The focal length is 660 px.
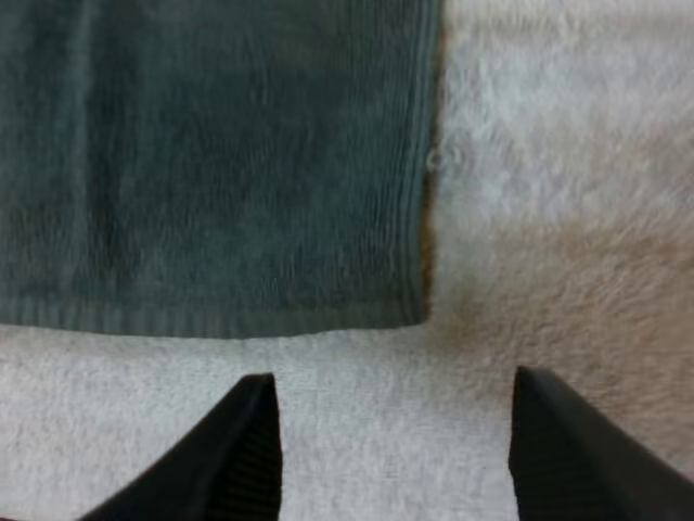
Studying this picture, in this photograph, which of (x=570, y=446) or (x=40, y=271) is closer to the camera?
(x=570, y=446)

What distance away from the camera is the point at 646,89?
0.714 feet

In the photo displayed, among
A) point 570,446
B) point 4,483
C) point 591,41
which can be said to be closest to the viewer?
point 570,446

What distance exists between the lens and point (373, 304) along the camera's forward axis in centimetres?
25.1

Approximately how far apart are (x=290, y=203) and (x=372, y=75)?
2.27 inches

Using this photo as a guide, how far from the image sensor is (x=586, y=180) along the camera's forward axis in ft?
0.745

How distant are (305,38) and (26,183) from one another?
143mm

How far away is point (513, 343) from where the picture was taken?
0.238 m

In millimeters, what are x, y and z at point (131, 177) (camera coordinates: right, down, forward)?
(-94, -39, 280)

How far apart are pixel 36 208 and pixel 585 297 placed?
0.761 ft

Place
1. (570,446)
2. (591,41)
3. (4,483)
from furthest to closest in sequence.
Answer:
(4,483)
(591,41)
(570,446)

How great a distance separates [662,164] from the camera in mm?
219

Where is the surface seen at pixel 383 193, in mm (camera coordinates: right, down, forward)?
(11, -29, 246)

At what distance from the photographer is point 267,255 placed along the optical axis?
10.26 inches

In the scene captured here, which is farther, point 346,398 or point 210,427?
point 346,398

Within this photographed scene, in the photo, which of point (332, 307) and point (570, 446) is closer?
point (570, 446)

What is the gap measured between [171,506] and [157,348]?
0.717ft

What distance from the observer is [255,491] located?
0.354 ft

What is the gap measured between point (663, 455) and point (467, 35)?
0.158 m

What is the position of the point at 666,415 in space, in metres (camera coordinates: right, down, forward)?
(0.103, 0.048, 0.221)

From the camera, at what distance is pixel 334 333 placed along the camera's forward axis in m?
0.261

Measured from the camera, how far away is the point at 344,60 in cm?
25.1

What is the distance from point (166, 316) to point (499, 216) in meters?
0.142
